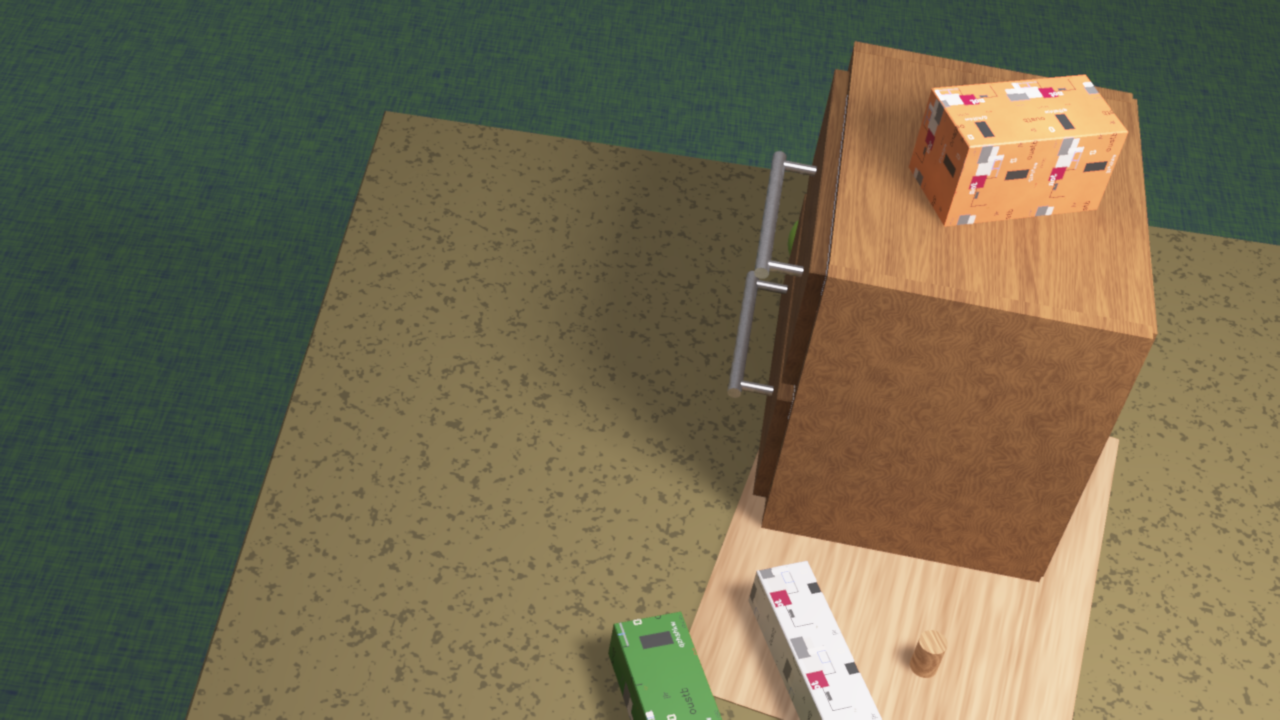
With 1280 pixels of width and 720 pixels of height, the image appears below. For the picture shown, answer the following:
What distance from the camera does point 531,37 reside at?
3.123 m

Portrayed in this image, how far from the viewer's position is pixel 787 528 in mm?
1356

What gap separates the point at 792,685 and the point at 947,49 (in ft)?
7.301

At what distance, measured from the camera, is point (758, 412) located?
57.14 inches

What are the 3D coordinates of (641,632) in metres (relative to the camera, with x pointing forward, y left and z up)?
(1.231, -0.001, -0.197)

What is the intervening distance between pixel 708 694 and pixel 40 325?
1605 millimetres

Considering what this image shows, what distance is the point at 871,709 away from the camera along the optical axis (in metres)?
1.205

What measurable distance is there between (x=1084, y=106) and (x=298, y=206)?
1744 millimetres

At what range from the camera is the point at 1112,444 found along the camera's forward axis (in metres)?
1.471

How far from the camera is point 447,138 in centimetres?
165.9

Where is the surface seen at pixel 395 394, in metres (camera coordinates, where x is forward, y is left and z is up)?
(1.417, 0.203, -0.029)

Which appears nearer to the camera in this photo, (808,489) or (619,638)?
(619,638)

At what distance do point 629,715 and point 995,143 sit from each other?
47.9 cm

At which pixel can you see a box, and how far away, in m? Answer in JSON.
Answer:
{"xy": [1016, 149], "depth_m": 1.180}

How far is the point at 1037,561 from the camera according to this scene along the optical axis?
4.388 ft

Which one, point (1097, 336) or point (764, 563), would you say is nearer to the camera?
point (1097, 336)

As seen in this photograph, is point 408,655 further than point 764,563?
No

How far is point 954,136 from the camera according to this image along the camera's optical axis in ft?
3.888
